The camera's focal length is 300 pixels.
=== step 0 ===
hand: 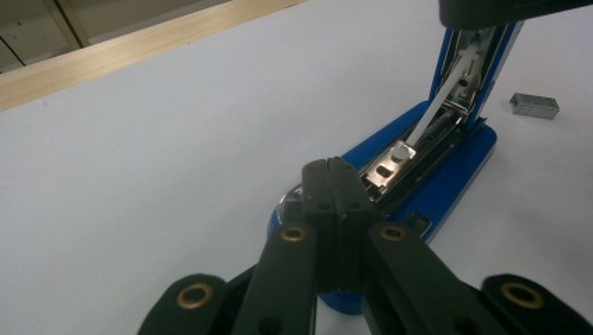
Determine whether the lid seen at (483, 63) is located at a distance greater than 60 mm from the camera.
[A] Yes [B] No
A
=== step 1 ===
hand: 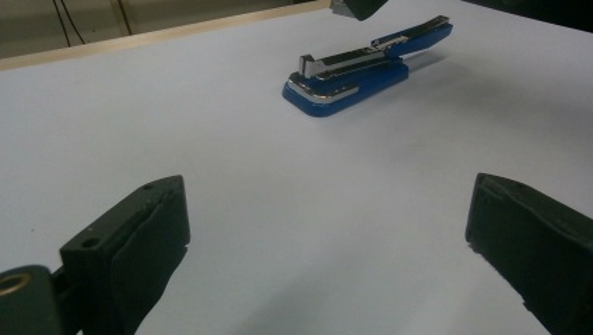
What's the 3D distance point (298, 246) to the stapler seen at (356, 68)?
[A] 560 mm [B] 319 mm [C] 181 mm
C
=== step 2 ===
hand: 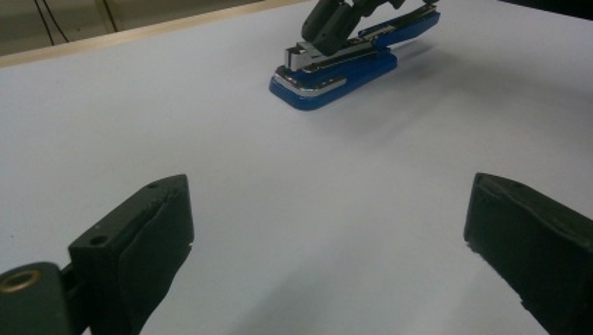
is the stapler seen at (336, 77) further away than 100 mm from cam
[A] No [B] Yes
B
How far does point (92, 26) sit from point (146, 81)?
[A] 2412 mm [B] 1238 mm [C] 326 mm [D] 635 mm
B
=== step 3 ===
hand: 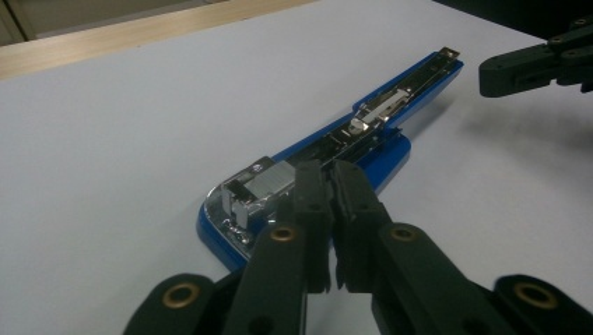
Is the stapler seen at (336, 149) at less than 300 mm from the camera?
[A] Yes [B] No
A
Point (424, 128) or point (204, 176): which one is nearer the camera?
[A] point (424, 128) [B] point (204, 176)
B
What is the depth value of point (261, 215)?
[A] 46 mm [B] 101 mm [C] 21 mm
B
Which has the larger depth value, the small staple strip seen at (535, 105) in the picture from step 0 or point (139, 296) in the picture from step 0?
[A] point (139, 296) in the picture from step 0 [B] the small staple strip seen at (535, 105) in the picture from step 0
B
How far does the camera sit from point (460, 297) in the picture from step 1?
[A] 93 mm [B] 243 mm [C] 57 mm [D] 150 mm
D
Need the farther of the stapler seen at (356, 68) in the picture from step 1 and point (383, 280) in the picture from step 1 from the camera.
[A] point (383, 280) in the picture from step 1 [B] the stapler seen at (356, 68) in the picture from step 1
B
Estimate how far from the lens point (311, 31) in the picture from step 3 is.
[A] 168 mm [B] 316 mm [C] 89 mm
B
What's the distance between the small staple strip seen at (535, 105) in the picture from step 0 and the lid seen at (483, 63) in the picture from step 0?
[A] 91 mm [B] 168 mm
A
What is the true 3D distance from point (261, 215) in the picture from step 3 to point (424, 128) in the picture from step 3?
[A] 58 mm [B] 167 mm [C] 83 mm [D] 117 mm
B
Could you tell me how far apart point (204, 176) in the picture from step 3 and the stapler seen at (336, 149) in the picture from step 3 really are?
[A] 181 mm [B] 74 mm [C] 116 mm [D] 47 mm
B
